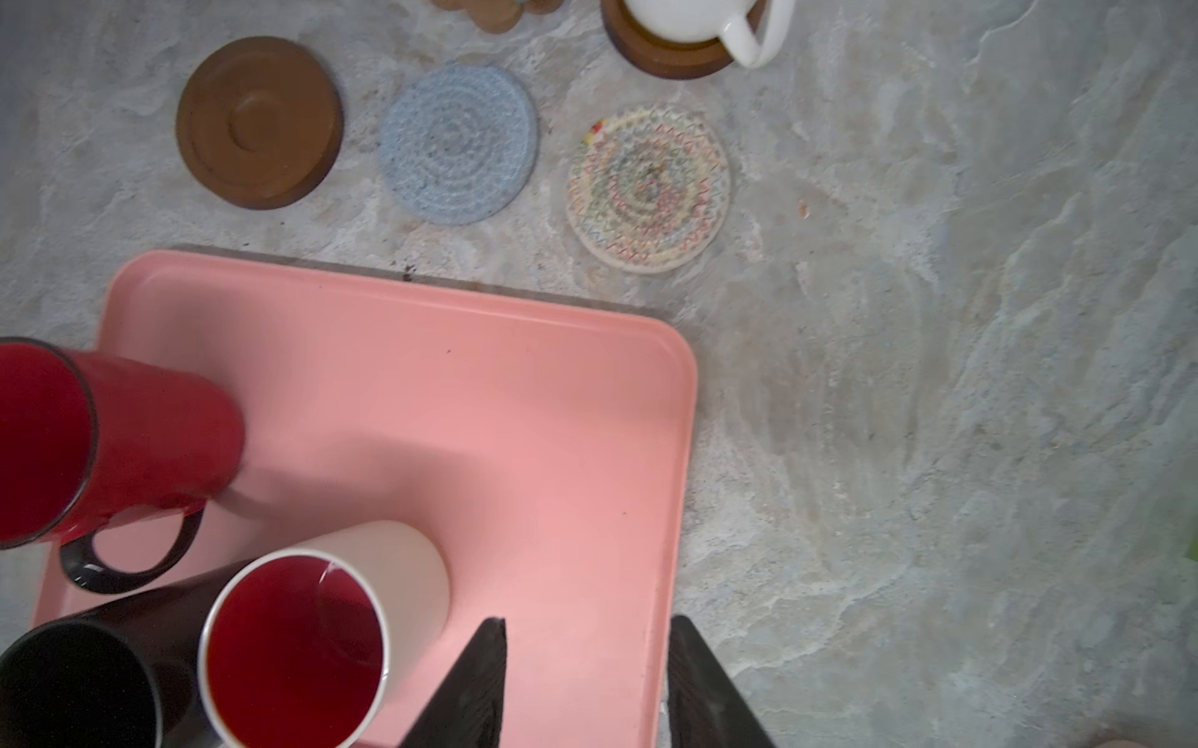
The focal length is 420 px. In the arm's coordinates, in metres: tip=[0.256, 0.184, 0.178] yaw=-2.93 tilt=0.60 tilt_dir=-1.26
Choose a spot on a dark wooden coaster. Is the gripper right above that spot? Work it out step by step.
Dark wooden coaster: pixel (259, 123)
Going straight down, the gripper lands at: (591, 527)
Offset right in the picture ≈ -0.223 m
Offset up in the picture ≈ 0.251 m
Picture right, in the arm's axes = (cos(yaw), sin(yaw)) = (cos(-2.93), sin(-2.93)) = (-0.978, -0.210)
Picture up, in the arm's axes = (-sin(yaw), cos(yaw)) = (0.210, -0.978)
Move = offset right · picture right + offset up · picture up = -0.223 · (-0.978, -0.210) + 0.251 · (0.210, -0.978) = (0.271, -0.199) m
Goal = tip + move = (0.256, 0.184) + (0.271, -0.199) = (0.527, -0.015) m
Length of the move = √(0.271² + (-0.199)²) = 0.336 m
Lined up (within 0.02 m)? 0.336 ≥ 0.02, so no
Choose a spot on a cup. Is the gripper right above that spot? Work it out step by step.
Cup: pixel (122, 437)
Going straight down, the gripper lands at: (591, 527)
Offset right in the picture ≈ -0.217 m
Offset up in the picture ≈ 0.049 m
Picture right, in the arm's axes = (cos(yaw), sin(yaw)) = (cos(-2.93), sin(-2.93)) = (-0.978, -0.210)
Picture up, in the arm's axes = (-sin(yaw), cos(yaw)) = (0.210, -0.978)
Move = offset right · picture right + offset up · picture up = -0.217 · (-0.978, -0.210) + 0.049 · (0.210, -0.978) = (0.223, -0.002) m
Goal = tip + move = (0.256, 0.184) + (0.223, -0.002) = (0.479, 0.182) m
Length of the move = √(0.223² + (-0.002)²) = 0.223 m
Lined up (within 0.02 m)? 0.223 ≥ 0.02, so no
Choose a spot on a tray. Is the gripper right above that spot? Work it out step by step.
Tray: pixel (488, 419)
Going straight down, the gripper lands at: (591, 527)
Offset right in the picture ≈ -0.064 m
Offset up in the picture ≈ 0.062 m
Picture right, in the arm's axes = (cos(yaw), sin(yaw)) = (cos(-2.93), sin(-2.93)) = (-0.978, -0.210)
Picture up, in the arm's axes = (-sin(yaw), cos(yaw)) = (0.210, -0.978)
Move = offset right · picture right + offset up · picture up = -0.064 · (-0.978, -0.210) + 0.062 · (0.210, -0.978) = (0.076, -0.047) m
Goal = tip + move = (0.256, 0.184) + (0.076, -0.047) = (0.332, 0.137) m
Length of the move = √(0.076² + (-0.047)²) = 0.089 m
Lined up (within 0.02 m)? 0.089 ≥ 0.02, so no
